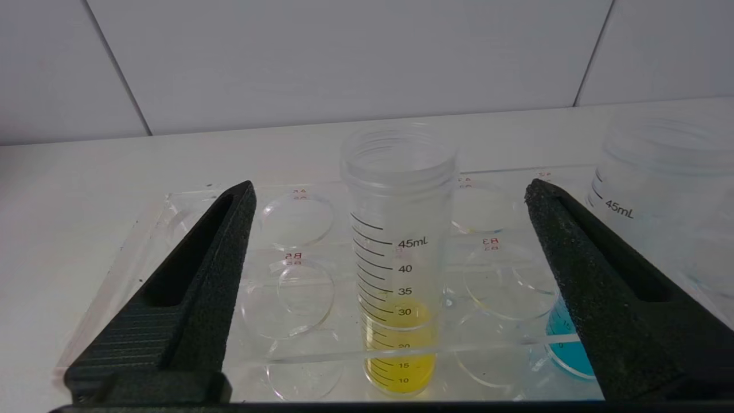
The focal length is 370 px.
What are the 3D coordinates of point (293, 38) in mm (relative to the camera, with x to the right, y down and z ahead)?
(-56, -134, 297)

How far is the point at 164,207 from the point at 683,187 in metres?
0.288

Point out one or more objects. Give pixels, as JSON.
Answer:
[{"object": "clear rack", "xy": [317, 354]}, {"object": "blue-tipped tube", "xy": [566, 348]}]

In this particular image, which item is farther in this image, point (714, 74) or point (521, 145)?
point (714, 74)

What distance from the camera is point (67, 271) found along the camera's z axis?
9.06 inches

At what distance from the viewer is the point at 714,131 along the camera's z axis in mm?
315

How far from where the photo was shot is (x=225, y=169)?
0.987 feet

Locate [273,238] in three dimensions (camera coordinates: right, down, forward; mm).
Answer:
(-60, 23, 245)

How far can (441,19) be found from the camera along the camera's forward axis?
0.296 meters

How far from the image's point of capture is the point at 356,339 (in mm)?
190

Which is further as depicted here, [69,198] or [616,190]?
[69,198]

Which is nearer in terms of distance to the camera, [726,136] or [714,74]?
[726,136]

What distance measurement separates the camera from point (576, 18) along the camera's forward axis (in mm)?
300

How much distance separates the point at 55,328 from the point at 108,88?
207 millimetres

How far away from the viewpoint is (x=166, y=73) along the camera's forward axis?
0.309 m

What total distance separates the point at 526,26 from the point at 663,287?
0.289m

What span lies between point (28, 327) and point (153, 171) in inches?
5.47

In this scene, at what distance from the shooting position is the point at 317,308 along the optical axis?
0.669 feet
